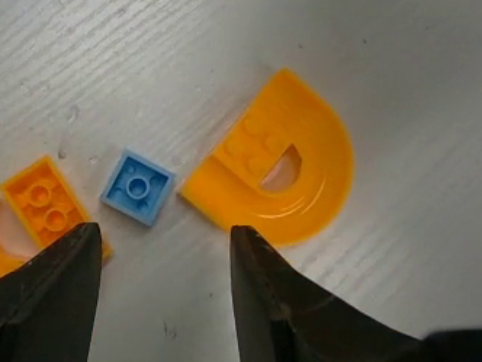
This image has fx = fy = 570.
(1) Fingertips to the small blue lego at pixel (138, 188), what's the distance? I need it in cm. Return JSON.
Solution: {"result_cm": 2.1}
